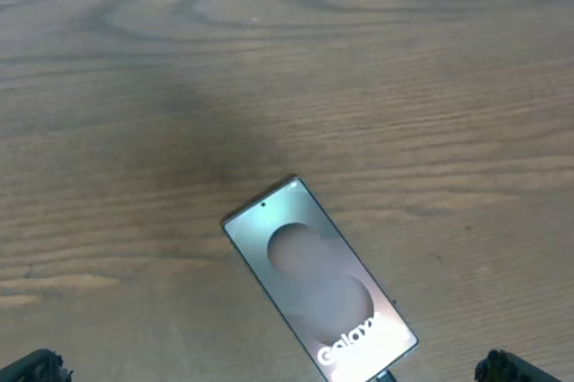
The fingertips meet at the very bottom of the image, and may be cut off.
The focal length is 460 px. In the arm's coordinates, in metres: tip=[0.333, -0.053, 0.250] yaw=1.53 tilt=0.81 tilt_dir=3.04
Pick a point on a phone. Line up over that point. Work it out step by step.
Phone: pixel (335, 307)
Where the gripper would land: (250, 380)
Error right in the image ≈ 0.063 m
Error up in the image ≈ 0.054 m
Image right, in the arm's axes = (cos(yaw), sin(yaw)) = (cos(1.53), sin(1.53)) = (0.041, 0.999)
Image up, in the arm's axes = (-sin(yaw), cos(yaw)) = (-0.999, 0.041)
Move = error right × image right + error up × image up = 0.063 × (0.041, 0.999) + 0.054 × (-0.999, 0.041) = (-0.051, 0.065) m
Target = tip + move = (0.333, -0.053) + (-0.051, 0.065) = (0.282, 0.012) m
Length of the move = √((-0.051)² + 0.065²) = 0.083 m
Lined up before the move (within 0.02 m)? 0.083 ≥ 0.02, so no
